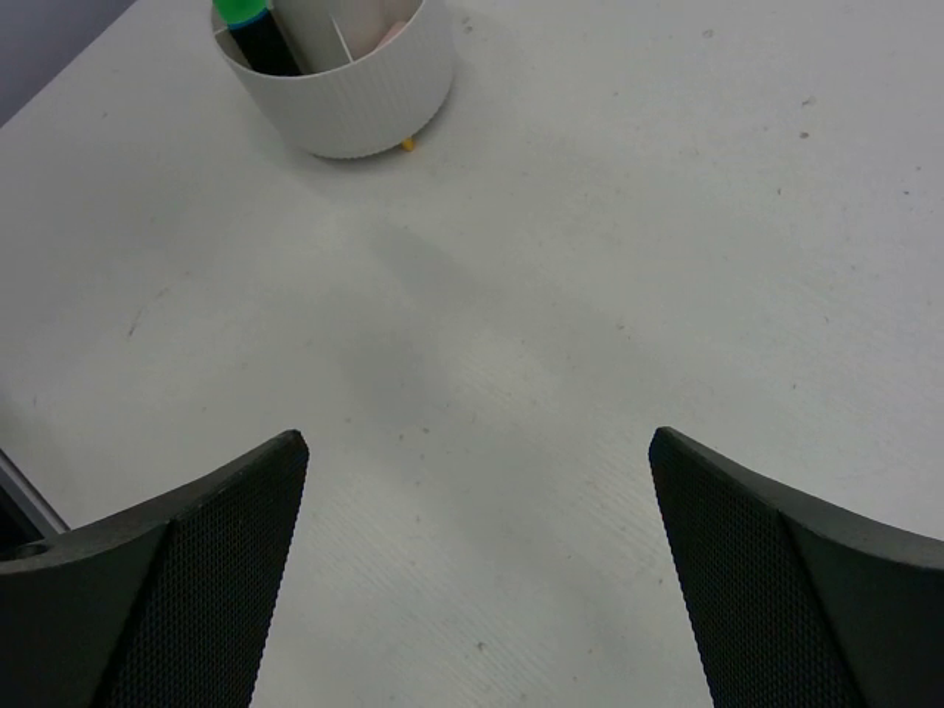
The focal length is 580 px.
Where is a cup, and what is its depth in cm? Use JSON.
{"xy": [363, 89], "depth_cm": 34.9}
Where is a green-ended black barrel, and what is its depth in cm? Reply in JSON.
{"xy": [248, 27], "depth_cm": 34.4}
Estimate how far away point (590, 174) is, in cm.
39.3
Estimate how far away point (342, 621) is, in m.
0.32
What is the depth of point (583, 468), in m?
0.33
